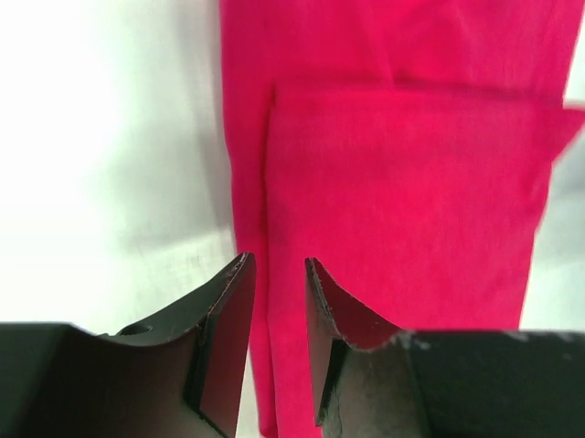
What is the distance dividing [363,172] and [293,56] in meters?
0.068

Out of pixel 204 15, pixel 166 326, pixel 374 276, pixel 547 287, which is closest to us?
pixel 166 326

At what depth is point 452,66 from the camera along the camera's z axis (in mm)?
192

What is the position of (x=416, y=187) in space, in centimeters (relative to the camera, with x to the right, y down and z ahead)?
(7.3, -2.1, 20.7)

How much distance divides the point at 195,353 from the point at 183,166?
0.378 ft

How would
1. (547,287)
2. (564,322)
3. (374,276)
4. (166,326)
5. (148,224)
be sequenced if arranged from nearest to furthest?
(166,326)
(148,224)
(374,276)
(547,287)
(564,322)

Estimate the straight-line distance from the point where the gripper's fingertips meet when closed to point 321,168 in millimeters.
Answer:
59

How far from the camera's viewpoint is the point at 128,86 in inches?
5.67

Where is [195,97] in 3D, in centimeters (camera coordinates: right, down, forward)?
(-4.1, -5.4, 15.5)

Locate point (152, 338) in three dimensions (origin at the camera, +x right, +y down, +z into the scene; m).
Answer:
(-0.025, 0.021, 0.065)

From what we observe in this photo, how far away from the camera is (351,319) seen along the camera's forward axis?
82mm

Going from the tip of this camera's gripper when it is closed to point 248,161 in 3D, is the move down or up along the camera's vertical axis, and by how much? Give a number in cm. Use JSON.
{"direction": "up", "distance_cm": 4.7}

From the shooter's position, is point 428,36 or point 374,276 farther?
point 374,276

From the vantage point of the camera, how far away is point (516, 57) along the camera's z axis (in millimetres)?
204

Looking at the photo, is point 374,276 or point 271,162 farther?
point 374,276

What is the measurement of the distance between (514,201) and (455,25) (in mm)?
121

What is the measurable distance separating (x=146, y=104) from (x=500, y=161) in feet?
0.674

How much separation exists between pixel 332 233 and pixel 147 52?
0.400 feet

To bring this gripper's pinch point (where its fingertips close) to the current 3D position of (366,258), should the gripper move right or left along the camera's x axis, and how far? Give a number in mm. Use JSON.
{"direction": "right", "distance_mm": 49}

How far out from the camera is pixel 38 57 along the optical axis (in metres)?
0.130

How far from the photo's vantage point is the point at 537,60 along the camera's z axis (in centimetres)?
20.9

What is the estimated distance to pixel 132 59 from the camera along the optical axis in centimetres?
14.1

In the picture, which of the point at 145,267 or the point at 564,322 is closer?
the point at 145,267

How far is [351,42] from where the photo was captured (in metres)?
0.168

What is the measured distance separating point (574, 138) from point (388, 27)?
0.542 ft

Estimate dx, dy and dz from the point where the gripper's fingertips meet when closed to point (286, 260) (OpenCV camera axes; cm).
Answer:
(0.3, 0.3, 4.3)

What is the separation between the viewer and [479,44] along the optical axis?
19.3cm
